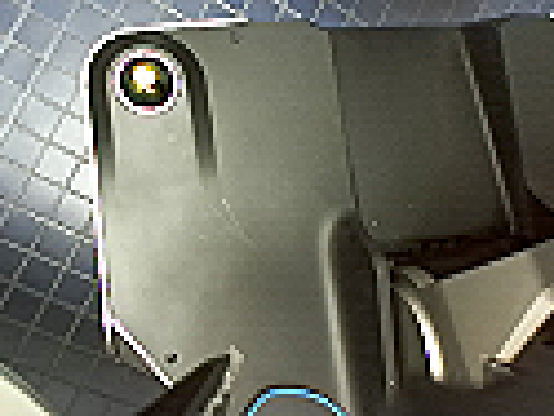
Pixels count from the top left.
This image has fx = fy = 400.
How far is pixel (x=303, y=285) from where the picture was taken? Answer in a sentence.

I'd say 13.9 inches.

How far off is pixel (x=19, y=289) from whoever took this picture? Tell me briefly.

22.9 inches from the camera.

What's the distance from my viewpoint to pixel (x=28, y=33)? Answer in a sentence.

Pixel (x=28, y=33) sits about 22.8 inches away.

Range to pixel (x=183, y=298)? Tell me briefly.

About 13.1 inches.

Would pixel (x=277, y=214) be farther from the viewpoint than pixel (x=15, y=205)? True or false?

False.

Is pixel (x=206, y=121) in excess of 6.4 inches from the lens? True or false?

True.

